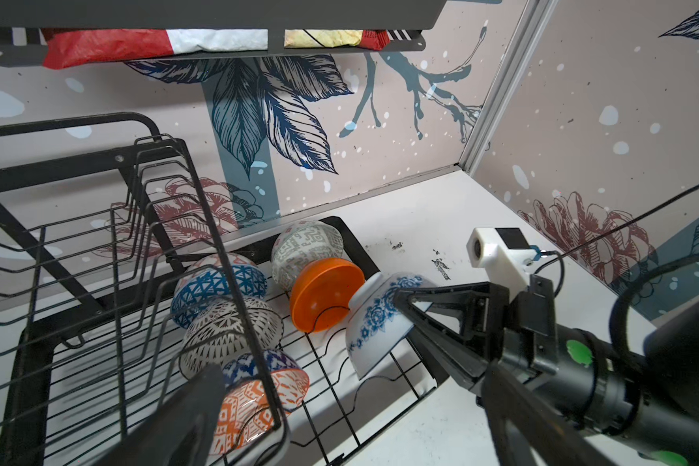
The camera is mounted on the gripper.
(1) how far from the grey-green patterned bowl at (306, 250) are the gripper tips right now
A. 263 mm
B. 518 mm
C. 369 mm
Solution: C.
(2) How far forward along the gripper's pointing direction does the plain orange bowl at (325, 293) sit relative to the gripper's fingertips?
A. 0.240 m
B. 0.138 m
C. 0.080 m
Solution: A.
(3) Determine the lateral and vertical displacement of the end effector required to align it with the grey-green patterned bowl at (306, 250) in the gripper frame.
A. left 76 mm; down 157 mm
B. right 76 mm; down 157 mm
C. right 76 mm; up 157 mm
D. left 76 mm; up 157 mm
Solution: A.
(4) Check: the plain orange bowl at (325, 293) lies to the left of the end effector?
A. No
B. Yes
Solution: B.
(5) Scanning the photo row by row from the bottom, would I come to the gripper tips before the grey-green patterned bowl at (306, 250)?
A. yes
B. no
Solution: A.
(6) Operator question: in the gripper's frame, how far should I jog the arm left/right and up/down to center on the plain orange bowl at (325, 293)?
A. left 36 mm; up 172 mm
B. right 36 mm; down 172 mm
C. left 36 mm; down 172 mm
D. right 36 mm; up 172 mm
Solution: C.
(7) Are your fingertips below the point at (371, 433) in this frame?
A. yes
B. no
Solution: B.
